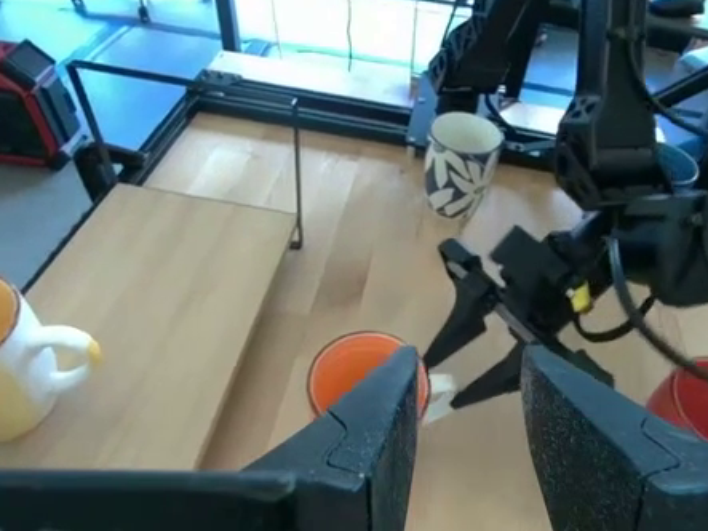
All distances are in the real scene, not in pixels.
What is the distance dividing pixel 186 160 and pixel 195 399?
14.46 inches

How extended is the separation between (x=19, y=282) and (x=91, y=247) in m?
1.284

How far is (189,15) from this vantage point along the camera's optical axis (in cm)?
284.9

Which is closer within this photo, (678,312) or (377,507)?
(377,507)

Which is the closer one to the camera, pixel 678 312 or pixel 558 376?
pixel 558 376

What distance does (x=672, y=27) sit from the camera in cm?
95.4

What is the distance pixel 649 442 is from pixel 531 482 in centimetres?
41.0

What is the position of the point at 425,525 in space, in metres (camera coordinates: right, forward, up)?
(0.057, 0.397, -0.204)

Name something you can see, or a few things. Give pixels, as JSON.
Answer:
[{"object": "orange mug", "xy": [360, 375]}]

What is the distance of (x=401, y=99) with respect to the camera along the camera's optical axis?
2.567 feet

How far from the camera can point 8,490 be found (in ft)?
0.123

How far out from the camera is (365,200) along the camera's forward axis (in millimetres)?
654

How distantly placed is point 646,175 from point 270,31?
2440mm

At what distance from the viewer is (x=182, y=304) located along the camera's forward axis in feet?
1.569

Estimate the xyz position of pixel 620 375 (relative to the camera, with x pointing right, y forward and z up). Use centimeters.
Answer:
(27.1, 49.3, -11.1)

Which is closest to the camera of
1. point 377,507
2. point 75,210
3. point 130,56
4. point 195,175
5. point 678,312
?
point 377,507

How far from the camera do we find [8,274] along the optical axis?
161.2cm

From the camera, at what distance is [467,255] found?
41.7 centimetres
